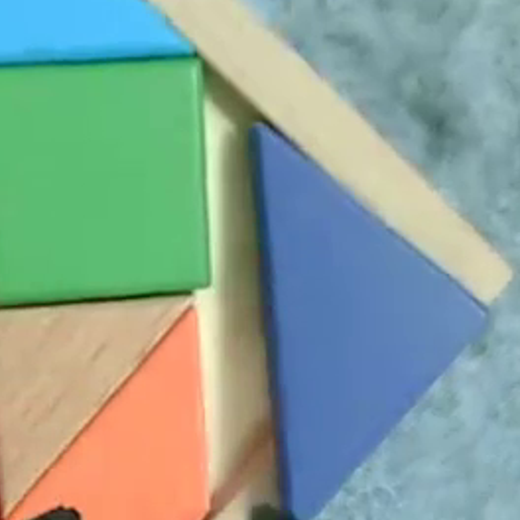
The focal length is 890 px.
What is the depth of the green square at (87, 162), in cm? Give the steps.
Physical size ~ 3.4 cm
Edges: (83, 66), (94, 298)
Apparent size = sqrt((94 - 83)**2 + (298 - 66)**2) = 232 px
Distance = focal length * physical size / apparent size = 890 * 3.4 / 232 = 13.0 cm
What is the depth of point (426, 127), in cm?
14.7
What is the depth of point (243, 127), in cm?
14.1
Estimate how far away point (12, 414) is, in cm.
14.1
